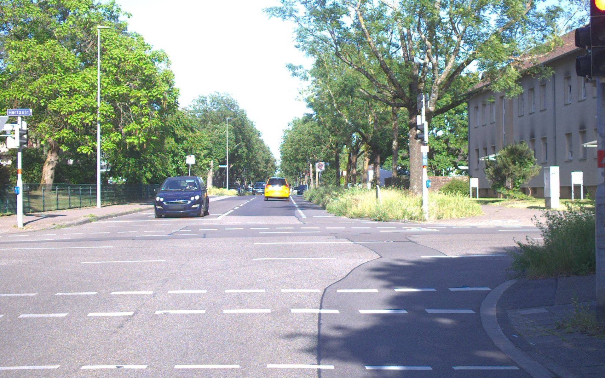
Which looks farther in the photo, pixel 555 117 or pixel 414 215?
pixel 555 117

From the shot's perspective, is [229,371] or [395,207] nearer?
[229,371]

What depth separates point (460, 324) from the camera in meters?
10.8

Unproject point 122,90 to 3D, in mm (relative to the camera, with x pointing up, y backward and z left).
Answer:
(4562, -52519, 8672)

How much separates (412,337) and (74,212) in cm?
3152

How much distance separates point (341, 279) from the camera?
1505cm

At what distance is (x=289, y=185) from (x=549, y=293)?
58.4 meters

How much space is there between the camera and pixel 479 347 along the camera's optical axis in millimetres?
9439

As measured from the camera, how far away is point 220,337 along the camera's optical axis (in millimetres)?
9766

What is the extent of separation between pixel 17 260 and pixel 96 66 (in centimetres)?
3895

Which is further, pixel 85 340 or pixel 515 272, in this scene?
pixel 515 272

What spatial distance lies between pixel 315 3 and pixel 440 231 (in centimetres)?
1463

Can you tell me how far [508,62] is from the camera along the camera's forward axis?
114 ft

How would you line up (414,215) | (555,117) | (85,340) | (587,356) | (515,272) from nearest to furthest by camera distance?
1. (587,356)
2. (85,340)
3. (515,272)
4. (414,215)
5. (555,117)

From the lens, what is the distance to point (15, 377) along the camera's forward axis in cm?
791

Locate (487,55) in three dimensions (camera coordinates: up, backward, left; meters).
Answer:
(4.10, -34.48, -5.98)

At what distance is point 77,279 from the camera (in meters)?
15.3

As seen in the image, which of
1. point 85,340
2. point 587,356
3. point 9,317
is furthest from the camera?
point 9,317

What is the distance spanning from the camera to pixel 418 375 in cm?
807

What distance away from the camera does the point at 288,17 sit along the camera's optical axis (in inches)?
1527

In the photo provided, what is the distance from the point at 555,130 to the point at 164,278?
44151 millimetres

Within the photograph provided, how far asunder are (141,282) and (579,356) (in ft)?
24.6

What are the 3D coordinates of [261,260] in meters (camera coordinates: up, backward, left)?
(-1.29, -18.48, 0.67)
